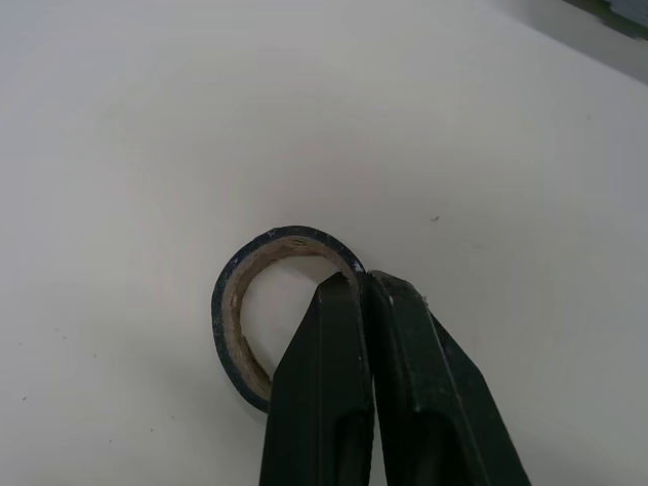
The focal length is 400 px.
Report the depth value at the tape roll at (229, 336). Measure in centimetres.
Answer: I'd estimate 9.2 centimetres.
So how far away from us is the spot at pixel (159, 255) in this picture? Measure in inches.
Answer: That's 4.4 inches.
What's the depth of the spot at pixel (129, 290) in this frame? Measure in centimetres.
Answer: It's about 10.9 centimetres away.
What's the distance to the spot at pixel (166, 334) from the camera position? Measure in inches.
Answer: The camera is 4.1 inches from the spot at pixel (166, 334).
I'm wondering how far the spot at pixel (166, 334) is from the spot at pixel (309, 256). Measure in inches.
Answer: Around 1.7 inches, point to point.
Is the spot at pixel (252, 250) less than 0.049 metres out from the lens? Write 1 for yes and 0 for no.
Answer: 0
